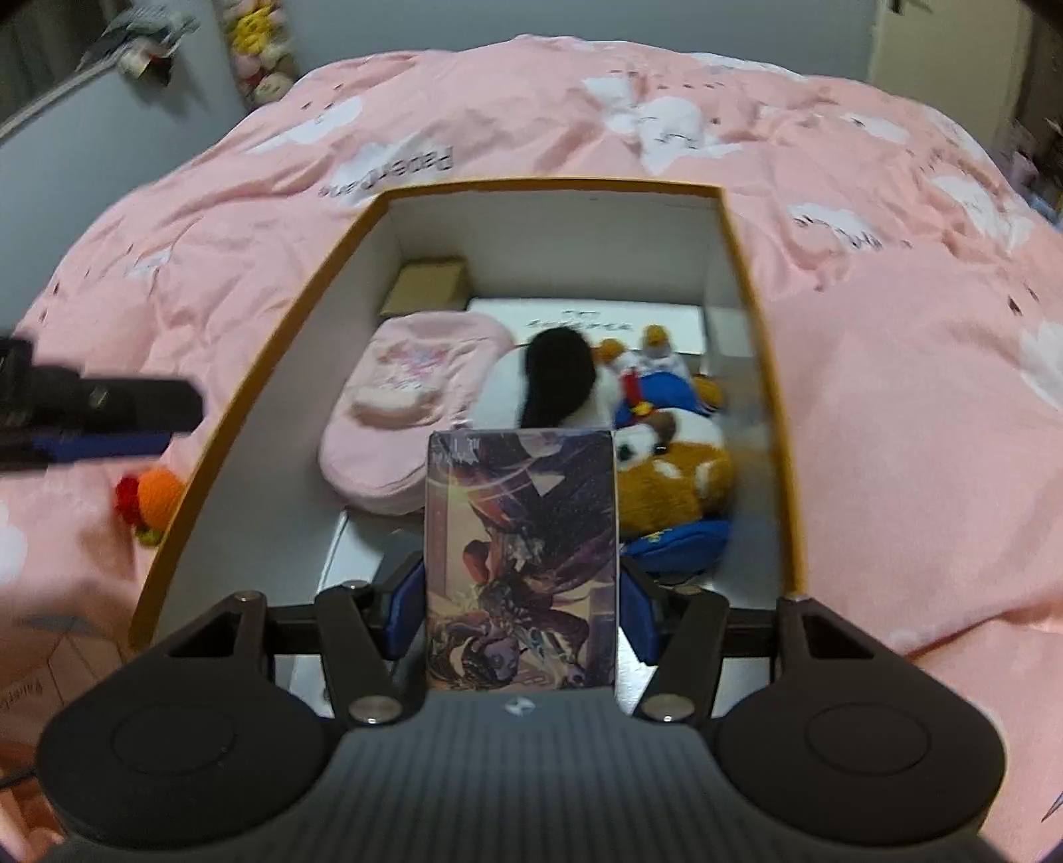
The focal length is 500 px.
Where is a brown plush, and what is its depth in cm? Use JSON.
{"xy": [672, 478], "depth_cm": 21.2}
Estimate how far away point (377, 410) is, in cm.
25.1
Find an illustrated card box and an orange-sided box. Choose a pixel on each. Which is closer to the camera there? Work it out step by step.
Illustrated card box: at (522, 557), depth ≈ 12.4 cm
Orange-sided box: at (265, 371), depth ≈ 20.5 cm
Depths: 12.4 < 20.5
Closer to the camera: illustrated card box
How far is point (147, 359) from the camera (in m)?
0.354
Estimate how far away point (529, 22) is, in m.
1.373
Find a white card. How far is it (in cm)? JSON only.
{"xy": [598, 318], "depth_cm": 31.3}
